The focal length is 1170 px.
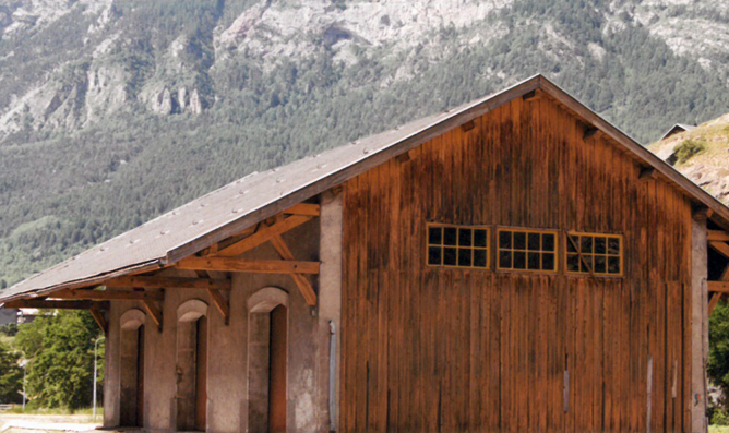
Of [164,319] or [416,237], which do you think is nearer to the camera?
[416,237]

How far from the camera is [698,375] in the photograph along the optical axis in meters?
22.2

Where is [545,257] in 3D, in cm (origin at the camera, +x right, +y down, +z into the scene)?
(332, 76, 2142)

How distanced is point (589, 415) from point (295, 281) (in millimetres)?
6078

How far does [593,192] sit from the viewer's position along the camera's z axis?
21821 mm

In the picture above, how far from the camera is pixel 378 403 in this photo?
19743mm

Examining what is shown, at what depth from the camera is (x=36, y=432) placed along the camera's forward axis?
107ft

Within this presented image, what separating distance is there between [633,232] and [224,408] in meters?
8.39

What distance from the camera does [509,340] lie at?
68.7ft

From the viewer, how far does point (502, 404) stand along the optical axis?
20741 mm

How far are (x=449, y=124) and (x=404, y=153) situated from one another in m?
0.94

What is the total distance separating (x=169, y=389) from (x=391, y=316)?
6.76 metres

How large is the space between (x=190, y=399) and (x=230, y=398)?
283cm

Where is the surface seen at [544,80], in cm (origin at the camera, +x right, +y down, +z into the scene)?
(327, -248, 2122)

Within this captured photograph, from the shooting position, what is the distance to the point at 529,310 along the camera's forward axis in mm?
21136

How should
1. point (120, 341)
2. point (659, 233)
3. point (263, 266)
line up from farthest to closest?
point (120, 341), point (659, 233), point (263, 266)

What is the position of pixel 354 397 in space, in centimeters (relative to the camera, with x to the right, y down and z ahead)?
(-17, 304, 1955)

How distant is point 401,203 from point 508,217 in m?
2.15

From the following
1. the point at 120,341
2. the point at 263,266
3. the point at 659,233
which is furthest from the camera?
the point at 120,341

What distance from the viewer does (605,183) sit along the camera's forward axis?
21.9m

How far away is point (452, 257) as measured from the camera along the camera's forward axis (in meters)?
20.7

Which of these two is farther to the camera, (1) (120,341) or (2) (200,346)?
(1) (120,341)

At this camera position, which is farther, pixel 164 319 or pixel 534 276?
pixel 164 319
